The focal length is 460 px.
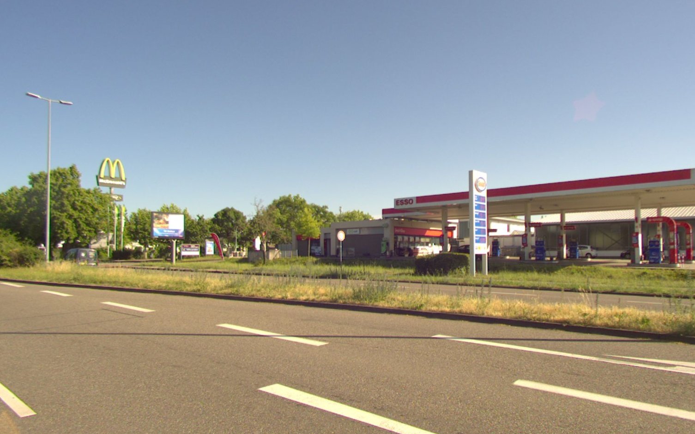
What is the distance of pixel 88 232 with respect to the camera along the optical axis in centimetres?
8087

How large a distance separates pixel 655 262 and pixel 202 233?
55.1 metres

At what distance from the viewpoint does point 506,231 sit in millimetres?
73791

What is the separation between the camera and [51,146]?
2807 cm

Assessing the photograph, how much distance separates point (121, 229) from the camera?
266 ft

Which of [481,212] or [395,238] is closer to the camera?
[481,212]

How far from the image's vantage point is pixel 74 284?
755 inches

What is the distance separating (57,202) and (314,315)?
86944 millimetres

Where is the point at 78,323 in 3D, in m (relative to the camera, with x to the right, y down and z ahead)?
(-5.48, 2.13, 9.52)

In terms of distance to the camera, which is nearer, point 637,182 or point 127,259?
point 637,182

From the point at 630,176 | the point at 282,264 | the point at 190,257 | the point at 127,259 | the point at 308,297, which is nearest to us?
the point at 308,297

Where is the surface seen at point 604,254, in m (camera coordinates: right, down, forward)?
(29.23, 4.14, 51.26)

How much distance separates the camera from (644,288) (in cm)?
1860

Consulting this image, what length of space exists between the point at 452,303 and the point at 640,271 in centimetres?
2218

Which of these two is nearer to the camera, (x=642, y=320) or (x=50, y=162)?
(x=642, y=320)

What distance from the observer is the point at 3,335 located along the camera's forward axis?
8315 mm

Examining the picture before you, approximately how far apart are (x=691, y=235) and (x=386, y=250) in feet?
91.0

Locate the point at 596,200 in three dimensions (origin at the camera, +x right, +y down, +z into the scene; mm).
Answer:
(19818, -1315, 36102)

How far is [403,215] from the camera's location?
165 ft

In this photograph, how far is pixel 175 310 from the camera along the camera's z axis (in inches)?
447

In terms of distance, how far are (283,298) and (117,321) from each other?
13.4 ft

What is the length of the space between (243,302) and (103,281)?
906cm

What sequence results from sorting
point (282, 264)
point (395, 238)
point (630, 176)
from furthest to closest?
point (395, 238), point (282, 264), point (630, 176)
